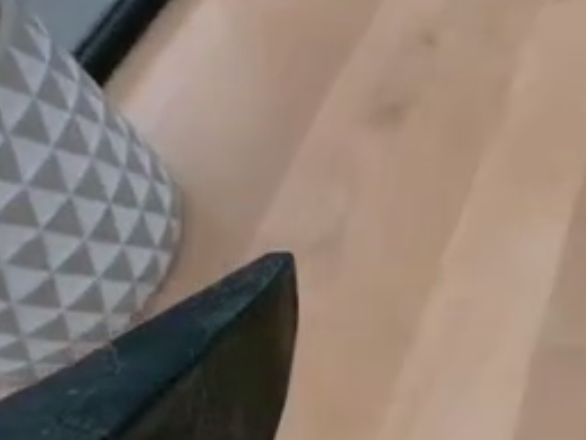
Query: How much further away from here is pixel 304,174 than pixel 74,169? [inches]
Result: 2.3
Query: Estimate the distance between the camera and pixel 454,388. [inches]
Result: 10.3
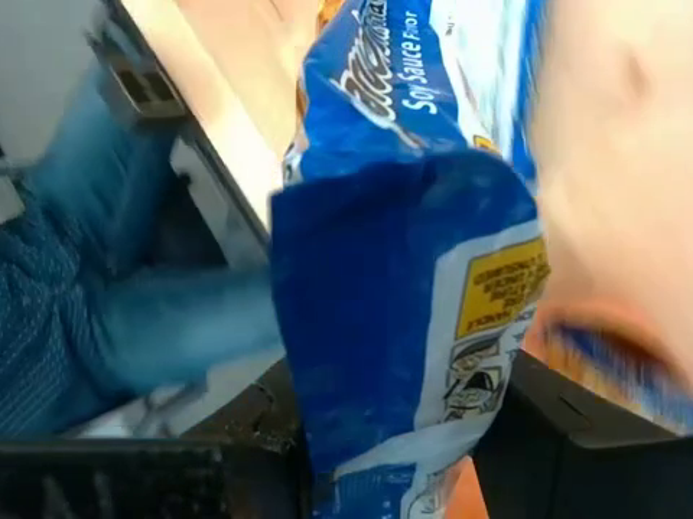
Query: Estimate the distance between the camera and pixel 464,330. [inches]
Result: 2.4
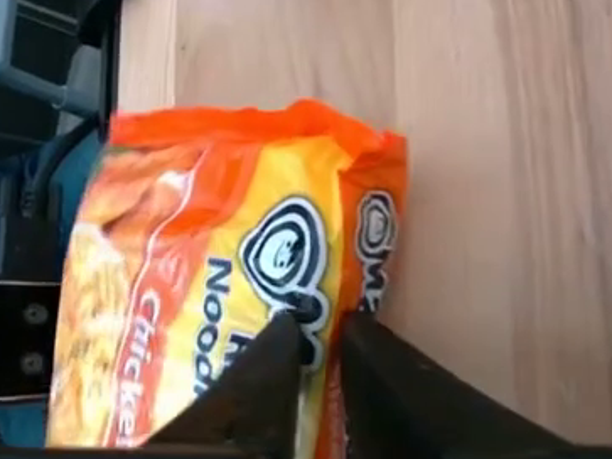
Query: Estimate the distance between the camera and pixel 494,167. [inches]
Result: 4.0
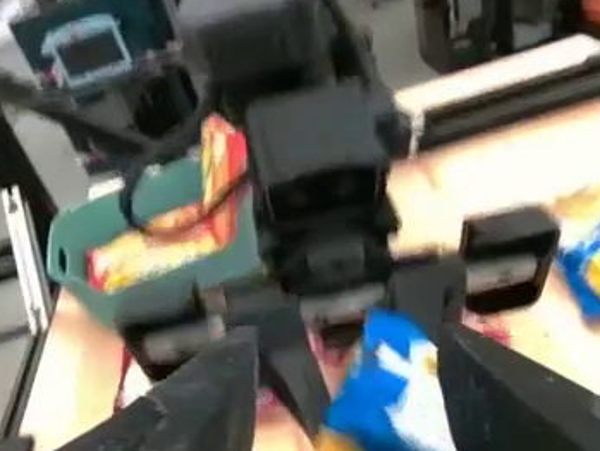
Query: Estimate the distance between the camera and pixel 440,159. [inches]
Result: 24.7
